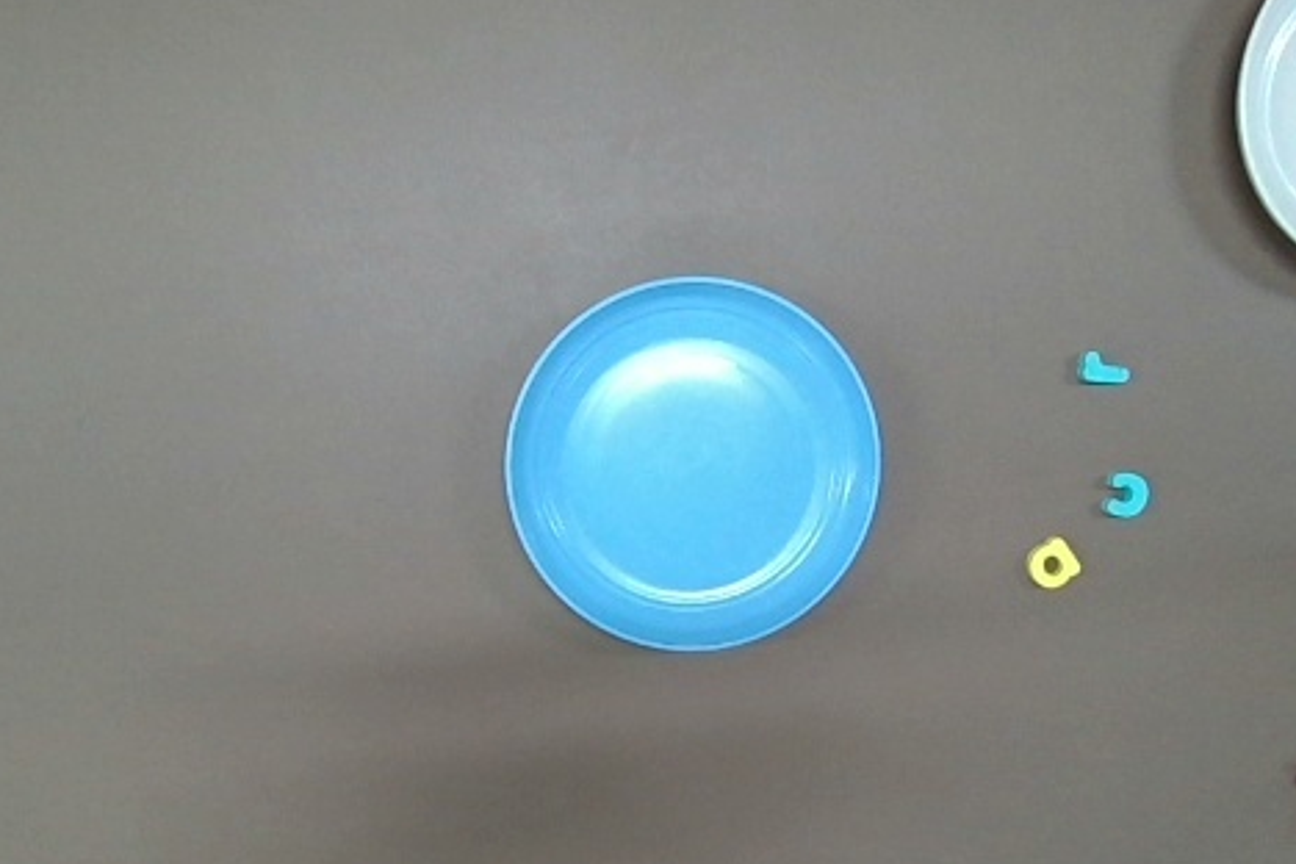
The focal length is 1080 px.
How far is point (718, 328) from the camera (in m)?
0.573
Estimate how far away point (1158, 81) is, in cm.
56.9
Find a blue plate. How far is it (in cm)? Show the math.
Position in the image: (690, 461)
Endpoints: (508, 463), (882, 463)
Apparent size = 882 - 508 = 374 px
True size ≈ 19.7 cm
Depth = focal length · true size / apparent size = 1080 · 19.7 / 374 = 56.9 cm
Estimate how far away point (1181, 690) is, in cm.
60.9
